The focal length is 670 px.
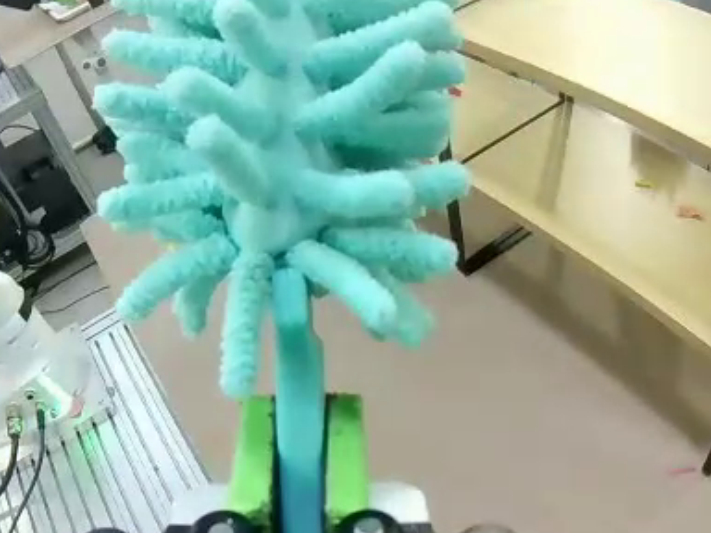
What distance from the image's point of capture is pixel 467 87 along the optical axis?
34.28 inches

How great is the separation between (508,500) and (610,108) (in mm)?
378

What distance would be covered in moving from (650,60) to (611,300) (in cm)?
34.3

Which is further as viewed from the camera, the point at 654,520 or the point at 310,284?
the point at 654,520

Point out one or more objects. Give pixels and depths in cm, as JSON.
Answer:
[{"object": "shelves", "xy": [645, 49], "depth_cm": 50.9}]

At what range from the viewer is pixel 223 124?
100 millimetres

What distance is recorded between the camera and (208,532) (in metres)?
0.099

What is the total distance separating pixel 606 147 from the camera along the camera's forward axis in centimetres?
71.4

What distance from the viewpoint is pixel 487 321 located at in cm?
78.6

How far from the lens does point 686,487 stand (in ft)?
1.905

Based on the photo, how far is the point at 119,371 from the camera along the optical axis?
1.055 meters

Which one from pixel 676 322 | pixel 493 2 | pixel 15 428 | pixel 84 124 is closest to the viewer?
pixel 676 322

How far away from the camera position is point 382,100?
0.108 m

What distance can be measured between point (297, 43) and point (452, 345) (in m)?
0.689

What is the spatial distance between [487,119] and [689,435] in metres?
0.439

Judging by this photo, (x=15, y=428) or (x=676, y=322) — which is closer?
(x=676, y=322)

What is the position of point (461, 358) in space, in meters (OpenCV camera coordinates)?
(0.123, 0.104, 0.758)

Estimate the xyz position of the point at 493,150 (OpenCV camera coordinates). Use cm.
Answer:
(16.1, -13.2, 75.7)
